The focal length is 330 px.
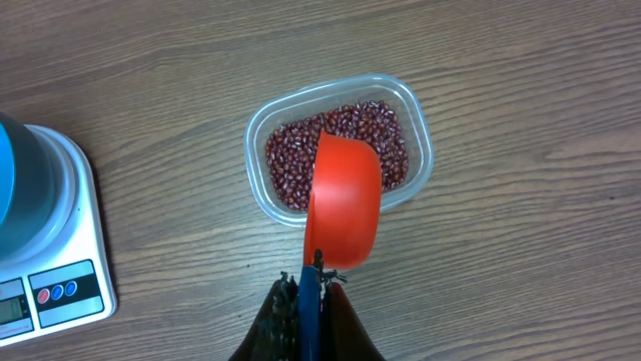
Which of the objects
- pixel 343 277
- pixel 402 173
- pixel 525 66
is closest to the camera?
pixel 402 173

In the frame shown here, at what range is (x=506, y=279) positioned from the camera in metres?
0.328

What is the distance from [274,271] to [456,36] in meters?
0.328

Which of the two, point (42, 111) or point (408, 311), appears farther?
point (42, 111)

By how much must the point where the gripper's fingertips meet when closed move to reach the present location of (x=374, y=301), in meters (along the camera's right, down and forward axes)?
(0.057, 0.089, 0.235)

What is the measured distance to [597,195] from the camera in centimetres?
33.6

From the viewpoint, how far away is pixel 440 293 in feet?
1.077

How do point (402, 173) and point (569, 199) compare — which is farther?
point (569, 199)

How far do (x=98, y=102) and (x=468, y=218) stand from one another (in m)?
0.432

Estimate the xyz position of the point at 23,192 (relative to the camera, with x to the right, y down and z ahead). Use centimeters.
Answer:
(-24.2, 1.1, 26.5)

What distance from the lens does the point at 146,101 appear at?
14.62 inches

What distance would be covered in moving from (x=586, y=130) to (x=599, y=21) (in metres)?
0.129

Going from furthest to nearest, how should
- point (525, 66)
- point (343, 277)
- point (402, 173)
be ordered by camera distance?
point (525, 66), point (343, 277), point (402, 173)

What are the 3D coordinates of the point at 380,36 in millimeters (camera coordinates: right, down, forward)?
(71, -163, 371)

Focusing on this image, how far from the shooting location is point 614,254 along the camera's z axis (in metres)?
0.327

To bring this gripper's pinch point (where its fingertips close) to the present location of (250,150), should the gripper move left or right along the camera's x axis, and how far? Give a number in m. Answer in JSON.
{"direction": "left", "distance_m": 0.058}

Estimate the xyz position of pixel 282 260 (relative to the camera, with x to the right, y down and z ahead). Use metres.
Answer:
(-0.037, 0.085, 0.339)

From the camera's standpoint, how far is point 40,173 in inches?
11.32

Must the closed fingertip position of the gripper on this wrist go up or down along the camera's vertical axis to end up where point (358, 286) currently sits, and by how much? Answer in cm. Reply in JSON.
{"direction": "down", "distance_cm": 7.5}

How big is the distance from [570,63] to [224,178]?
15.82 inches

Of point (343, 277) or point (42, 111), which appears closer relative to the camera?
point (343, 277)

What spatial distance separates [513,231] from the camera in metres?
0.334

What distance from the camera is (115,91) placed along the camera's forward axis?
1.230 feet

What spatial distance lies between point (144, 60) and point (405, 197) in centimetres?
33.3

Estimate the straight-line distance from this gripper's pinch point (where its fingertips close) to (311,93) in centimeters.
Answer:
22.2

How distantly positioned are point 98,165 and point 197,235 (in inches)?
5.53

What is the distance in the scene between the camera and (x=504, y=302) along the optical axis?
1.065ft
